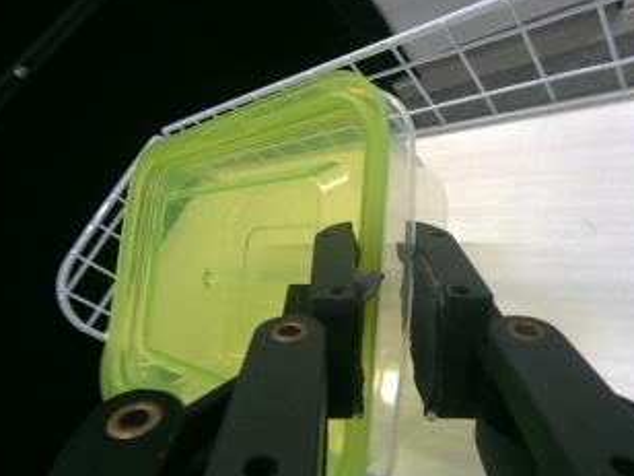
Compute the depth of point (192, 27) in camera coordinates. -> Approximately 1.235 m
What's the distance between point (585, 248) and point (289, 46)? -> Approximately 1.405 m
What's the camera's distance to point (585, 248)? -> Approximately 0.133 m
